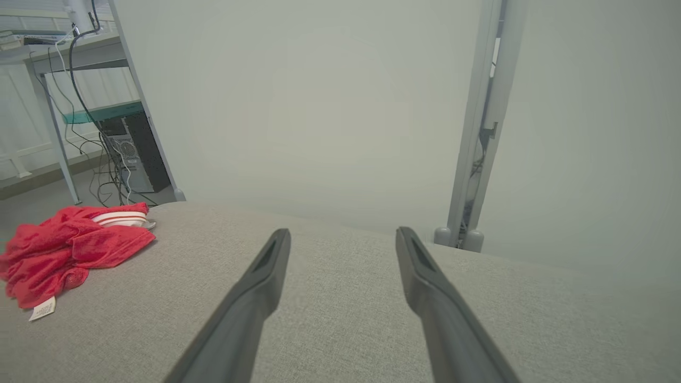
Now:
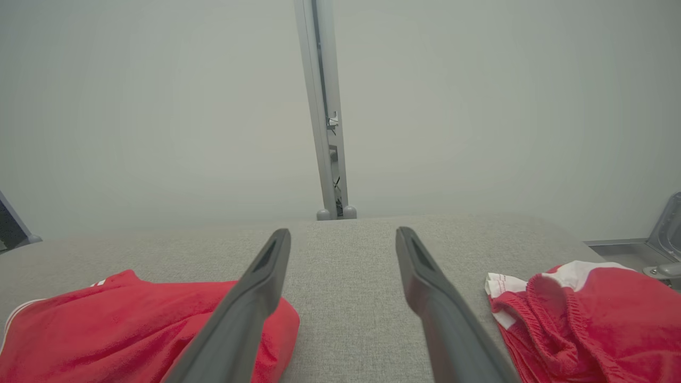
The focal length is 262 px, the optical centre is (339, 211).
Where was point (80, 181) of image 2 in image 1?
[223, 149]
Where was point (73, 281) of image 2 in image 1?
[217, 254]
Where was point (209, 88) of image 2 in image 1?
[359, 78]
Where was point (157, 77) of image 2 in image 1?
[312, 62]
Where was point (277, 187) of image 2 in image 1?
[400, 192]
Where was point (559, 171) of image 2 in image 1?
out of view
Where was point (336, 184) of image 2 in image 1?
[469, 202]
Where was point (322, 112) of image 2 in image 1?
[479, 118]
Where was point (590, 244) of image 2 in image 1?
out of view
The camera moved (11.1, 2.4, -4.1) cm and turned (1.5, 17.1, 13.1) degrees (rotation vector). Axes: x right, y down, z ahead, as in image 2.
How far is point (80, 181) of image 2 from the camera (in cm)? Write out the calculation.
Match in image 1: (223, 149)
Lens distortion: too large to triangulate
Depth by eye ≈ 72.3 cm
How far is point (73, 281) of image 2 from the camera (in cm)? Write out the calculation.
Match in image 1: (217, 254)
Lens distortion: too large to triangulate
Depth by eye ≈ 35.5 cm
